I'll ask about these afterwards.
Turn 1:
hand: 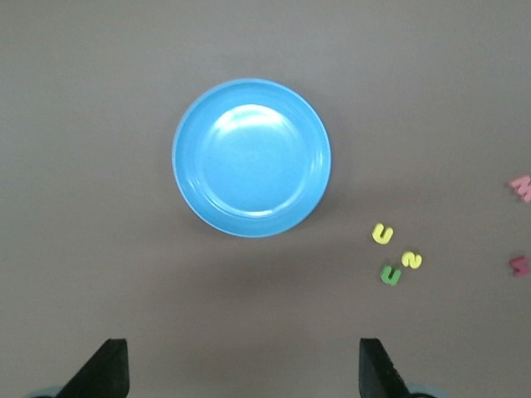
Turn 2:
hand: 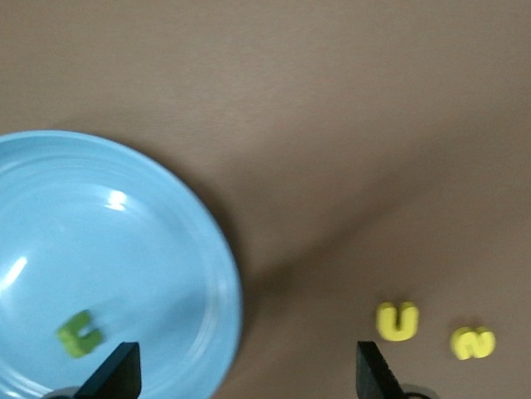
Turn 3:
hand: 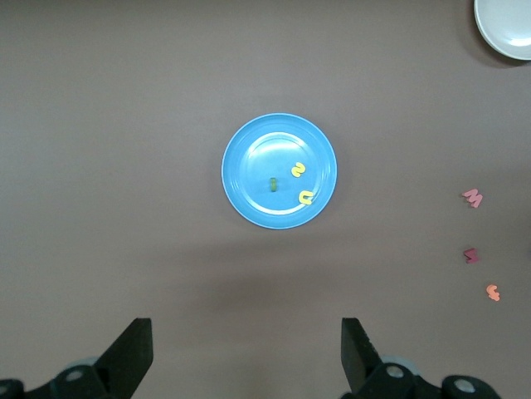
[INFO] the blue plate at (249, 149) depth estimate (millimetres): 564
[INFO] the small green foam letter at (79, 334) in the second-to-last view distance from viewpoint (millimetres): 225
